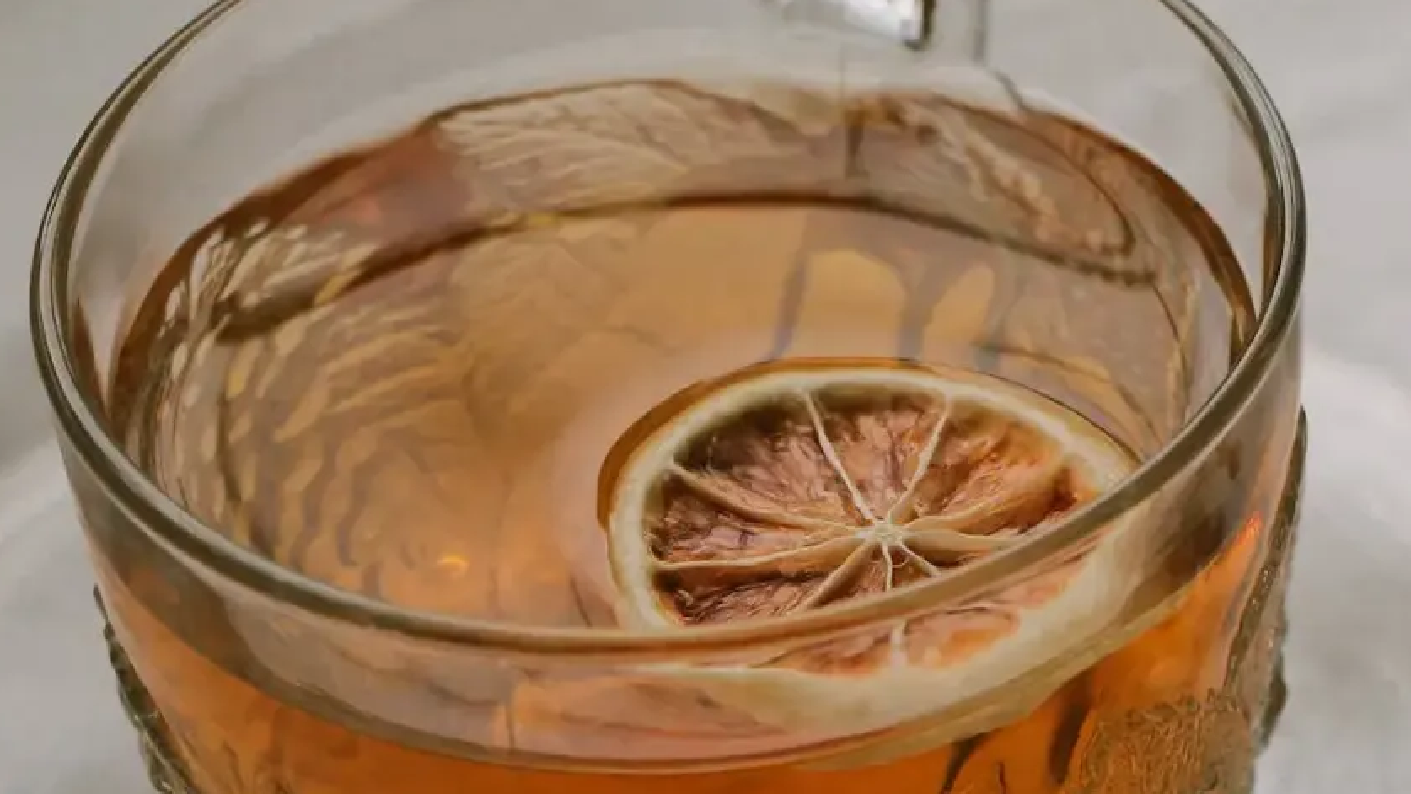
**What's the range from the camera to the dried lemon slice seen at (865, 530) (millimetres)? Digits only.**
330

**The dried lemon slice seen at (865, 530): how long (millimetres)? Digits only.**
36

